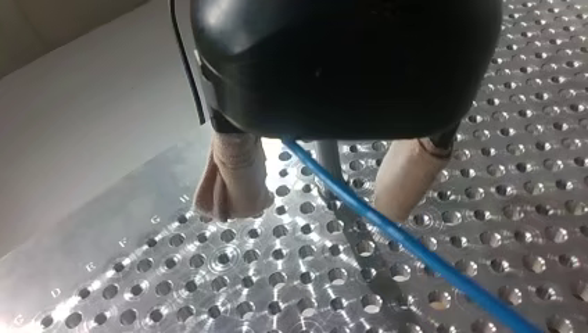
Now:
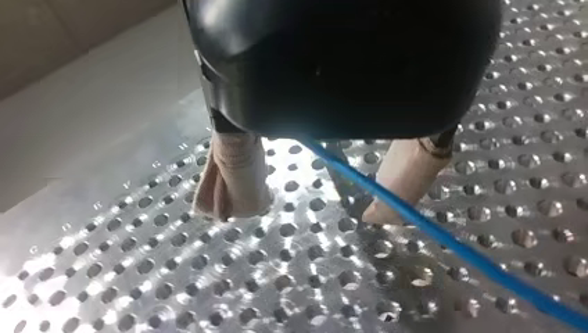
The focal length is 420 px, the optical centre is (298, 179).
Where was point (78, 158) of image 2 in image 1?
[47, 164]
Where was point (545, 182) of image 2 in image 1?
[576, 261]
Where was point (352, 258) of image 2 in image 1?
out of view
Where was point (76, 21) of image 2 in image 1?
[46, 19]
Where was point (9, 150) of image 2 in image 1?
out of view
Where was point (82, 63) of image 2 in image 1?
[51, 62]
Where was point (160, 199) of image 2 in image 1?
[161, 262]
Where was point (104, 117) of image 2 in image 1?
[75, 120]
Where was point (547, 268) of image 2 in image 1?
out of view
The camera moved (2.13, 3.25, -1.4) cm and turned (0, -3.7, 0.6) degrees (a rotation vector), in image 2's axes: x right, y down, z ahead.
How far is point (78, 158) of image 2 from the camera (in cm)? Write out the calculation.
Same point in image 1: (47, 164)
Lens distortion: small
Without the rotation = (47, 164) rotated by (0, 3.7, -0.6) degrees = (82, 167)
Disparity in y = 167 - 158 = 9 px, too small to triangulate
Estimated depth ≈ 149.8 cm
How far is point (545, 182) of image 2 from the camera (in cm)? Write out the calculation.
Same point in image 1: (576, 261)
Lens distortion: small
Without the rotation = (576, 261) rotated by (0, 3.7, -0.6) degrees = (618, 262)
Disparity in y = 262 - 182 = 80 px
Pixels from centre = 262 - 179 = 83 px
Depth = (focal length · move down - pixels from centre · move ahead) / disparity = (420 · 3.25 - 83 · (-1.4)) / 80 = (1365 - (-116.2)) / 80 = 1481.2 / 80 = 18.5 cm
